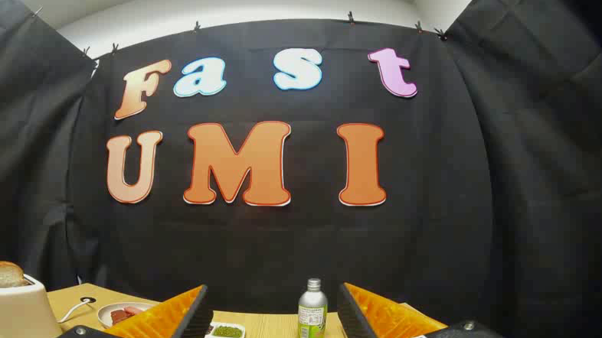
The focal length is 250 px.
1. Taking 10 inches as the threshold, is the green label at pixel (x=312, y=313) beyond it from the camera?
Yes
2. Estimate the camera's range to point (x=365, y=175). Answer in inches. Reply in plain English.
About 32.7 inches.
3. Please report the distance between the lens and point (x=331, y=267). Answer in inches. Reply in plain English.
Estimated at 29.8 inches.
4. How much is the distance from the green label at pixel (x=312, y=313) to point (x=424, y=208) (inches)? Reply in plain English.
Somewhere around 23.6 inches.
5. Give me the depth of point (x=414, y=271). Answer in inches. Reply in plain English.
I'd say 29.9 inches.
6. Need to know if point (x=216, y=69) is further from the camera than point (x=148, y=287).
Yes
